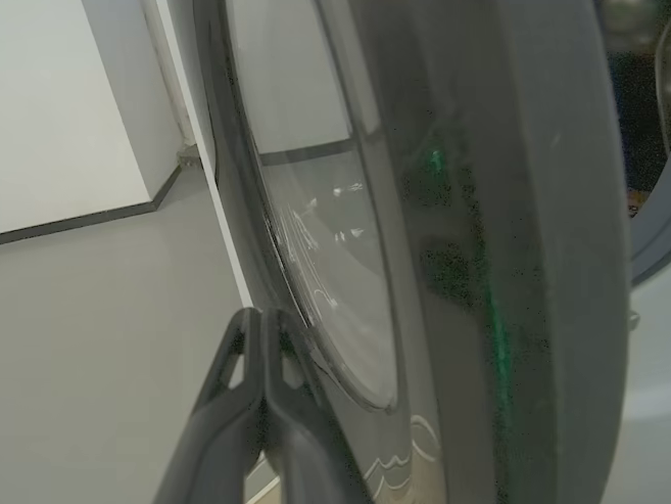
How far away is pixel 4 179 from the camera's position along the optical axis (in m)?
1.547

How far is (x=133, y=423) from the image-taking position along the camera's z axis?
737 millimetres

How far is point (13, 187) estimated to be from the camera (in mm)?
1562

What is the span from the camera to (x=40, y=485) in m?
0.646

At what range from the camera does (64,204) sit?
5.227 feet

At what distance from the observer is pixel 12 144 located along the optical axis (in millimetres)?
1497

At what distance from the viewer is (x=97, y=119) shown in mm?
1459
